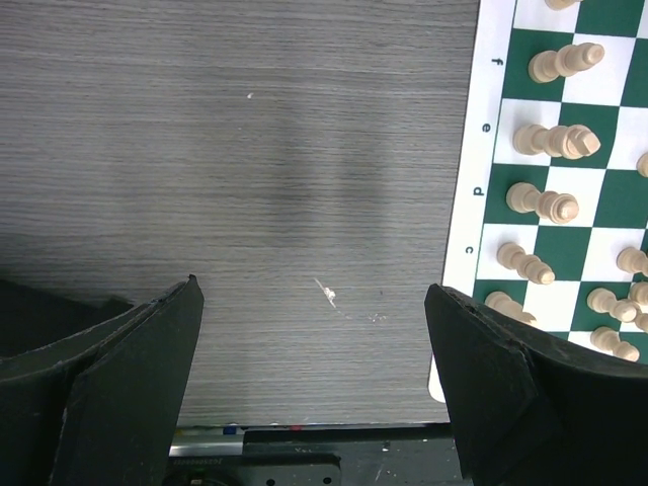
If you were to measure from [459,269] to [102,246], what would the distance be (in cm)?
22.0

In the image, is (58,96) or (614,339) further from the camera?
(614,339)

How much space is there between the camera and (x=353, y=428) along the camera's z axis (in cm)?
28.6

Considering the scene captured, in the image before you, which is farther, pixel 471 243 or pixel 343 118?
pixel 471 243

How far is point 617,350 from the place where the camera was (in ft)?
0.839

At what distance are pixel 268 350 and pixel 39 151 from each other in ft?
0.582

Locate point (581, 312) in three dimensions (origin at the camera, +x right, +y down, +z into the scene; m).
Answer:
(0.176, 0.046, 0.269)

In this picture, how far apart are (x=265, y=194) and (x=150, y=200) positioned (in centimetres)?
6.7

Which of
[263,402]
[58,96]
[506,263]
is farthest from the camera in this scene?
[263,402]

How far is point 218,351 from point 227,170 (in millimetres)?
117

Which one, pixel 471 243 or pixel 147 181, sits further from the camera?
pixel 471 243

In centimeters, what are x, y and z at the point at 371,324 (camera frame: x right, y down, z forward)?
(3.0, 5.2, 26.2)

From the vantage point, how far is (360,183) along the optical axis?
23.7 centimetres

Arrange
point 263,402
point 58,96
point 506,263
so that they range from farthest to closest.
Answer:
point 263,402 > point 506,263 > point 58,96

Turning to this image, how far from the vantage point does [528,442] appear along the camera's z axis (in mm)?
80

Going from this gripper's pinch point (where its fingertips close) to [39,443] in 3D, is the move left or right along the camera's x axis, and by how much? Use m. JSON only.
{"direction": "left", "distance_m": 0.042}

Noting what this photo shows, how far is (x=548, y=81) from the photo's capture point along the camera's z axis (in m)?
0.227

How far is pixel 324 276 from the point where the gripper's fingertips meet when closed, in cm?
10.1

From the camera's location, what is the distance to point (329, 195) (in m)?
0.237

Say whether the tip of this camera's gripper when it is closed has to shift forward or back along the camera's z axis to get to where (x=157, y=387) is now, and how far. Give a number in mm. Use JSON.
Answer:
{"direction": "back", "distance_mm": 42}

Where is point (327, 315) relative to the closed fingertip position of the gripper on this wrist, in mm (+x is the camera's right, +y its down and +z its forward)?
(5, 27, 108)

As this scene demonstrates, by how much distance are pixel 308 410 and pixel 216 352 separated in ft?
0.251

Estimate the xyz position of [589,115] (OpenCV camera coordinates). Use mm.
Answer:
(158, -77, 234)

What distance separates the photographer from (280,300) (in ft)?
0.829

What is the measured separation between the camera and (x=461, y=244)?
250mm

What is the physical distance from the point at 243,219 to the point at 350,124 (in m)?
0.084

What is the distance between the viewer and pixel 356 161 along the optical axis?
233 millimetres
